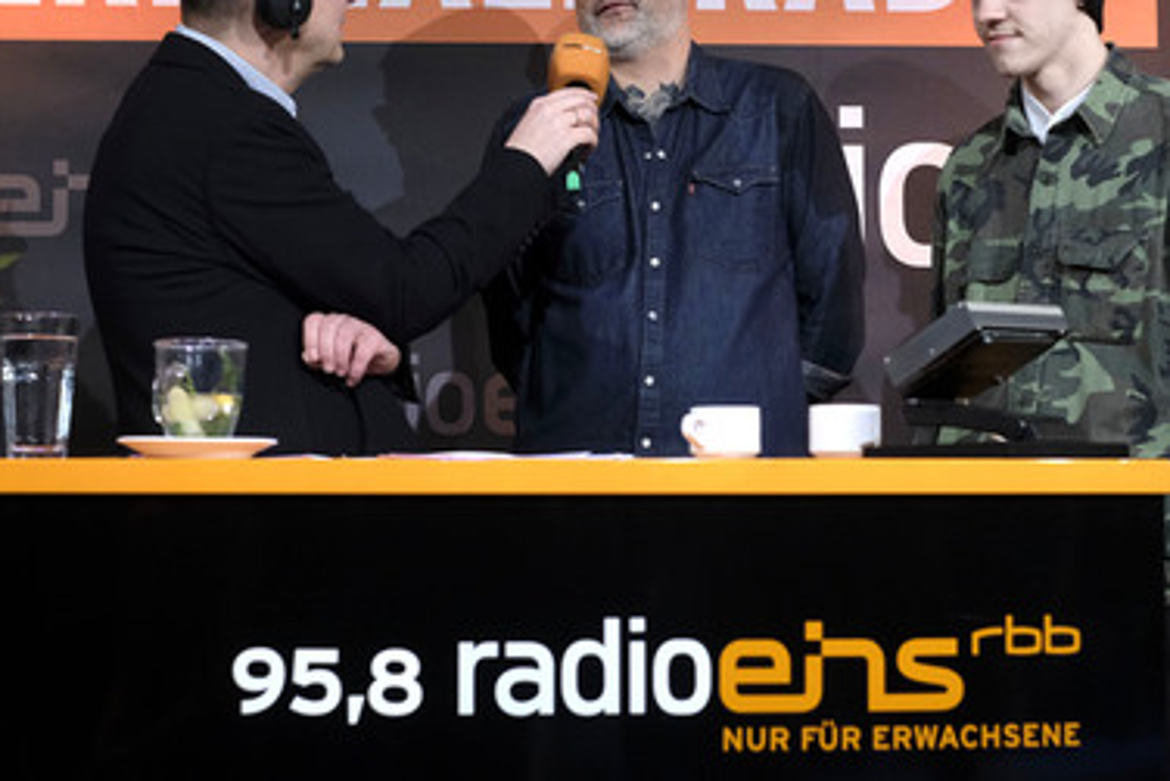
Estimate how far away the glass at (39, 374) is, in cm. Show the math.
Edge pixels: (38, 310), (38, 457)
True span parallel to the image plane: about 15.1 cm
Span in pixels = 457 - 310 = 147 px
Focal length: about 2060 px
Depth = focal length * true span / span in pixels = 2060 * 15.1 / 147 = 211.6 cm
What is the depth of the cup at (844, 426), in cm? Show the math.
Edge pixels: (808, 430), (881, 430)
True span parallel to the image plane: about 8.2 cm
Span in pixels = 881 - 808 = 73 px
Depth = focal length * true span / span in pixels = 2060 * 8.2 / 73 = 231.4 cm
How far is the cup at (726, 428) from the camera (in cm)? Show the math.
Edge pixels: (680, 430), (762, 430)
True span parallel to the image plane: about 9.1 cm
Span in pixels = 762 - 680 = 82 px
Depth = focal length * true span / span in pixels = 2060 * 9.1 / 82 = 228.6 cm
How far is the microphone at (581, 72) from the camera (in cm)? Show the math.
Edge pixels: (578, 32), (578, 191)
True span parallel to the image plane: about 20.0 cm
Span in pixels = 191 - 32 = 159 px
Depth = focal length * true span / span in pixels = 2060 * 20.0 / 159 = 259.1 cm
